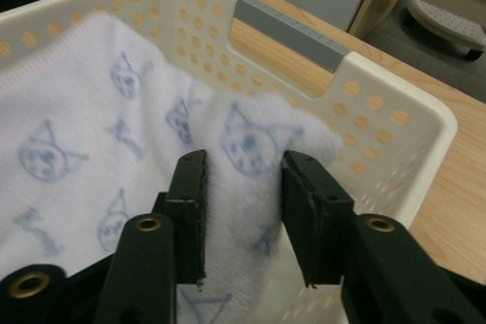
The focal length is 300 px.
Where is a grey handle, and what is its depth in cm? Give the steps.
Location: (289, 31)
Endpoints: (283, 43), (295, 22)
Span in the image = sqrt((295 - 283)^2 + (43 - 22)^2) = 24 px
Real span ≈ 1.4 cm
Depth = focal length * real span / span in the image = 300 * 1.4 / 24 = 17.5 cm
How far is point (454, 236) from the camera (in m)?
0.202
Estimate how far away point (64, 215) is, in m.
0.154
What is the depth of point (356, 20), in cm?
118.8
